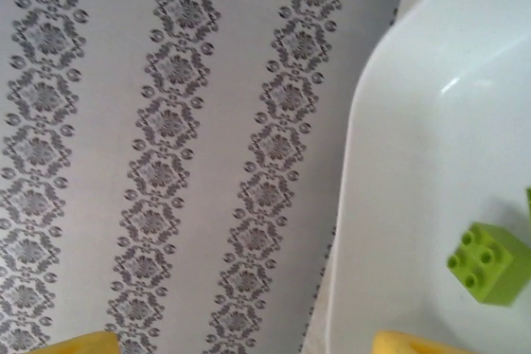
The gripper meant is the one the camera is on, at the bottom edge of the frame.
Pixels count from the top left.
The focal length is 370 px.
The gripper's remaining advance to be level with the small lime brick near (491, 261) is 0.087 metres.
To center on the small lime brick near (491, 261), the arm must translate right.
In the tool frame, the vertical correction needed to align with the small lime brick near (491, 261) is 0.033 metres down.
